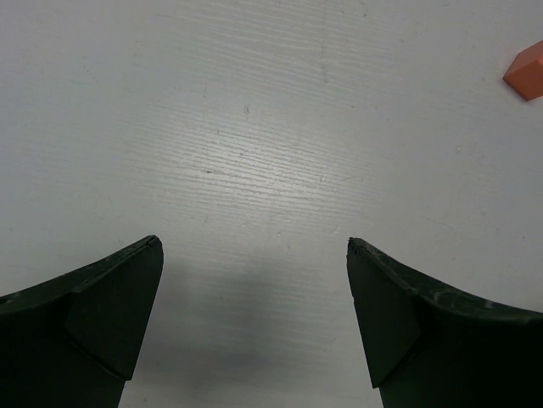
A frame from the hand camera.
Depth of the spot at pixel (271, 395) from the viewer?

approximately 22.9 centimetres

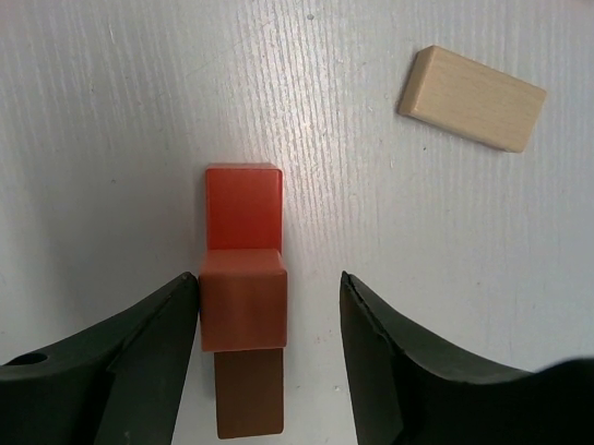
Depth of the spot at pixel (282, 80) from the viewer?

approximately 18.8 centimetres

